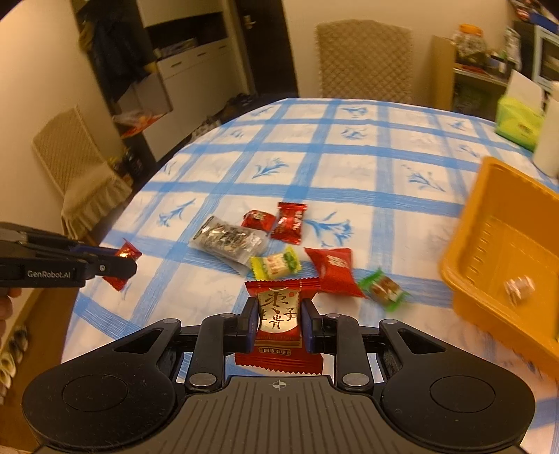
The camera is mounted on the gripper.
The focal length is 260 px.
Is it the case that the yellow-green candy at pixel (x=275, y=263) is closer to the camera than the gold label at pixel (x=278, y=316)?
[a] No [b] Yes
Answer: [a]
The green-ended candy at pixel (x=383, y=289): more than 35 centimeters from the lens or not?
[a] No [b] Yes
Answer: [a]
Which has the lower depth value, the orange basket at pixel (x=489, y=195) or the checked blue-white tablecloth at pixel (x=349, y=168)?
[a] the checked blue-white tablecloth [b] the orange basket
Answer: [b]
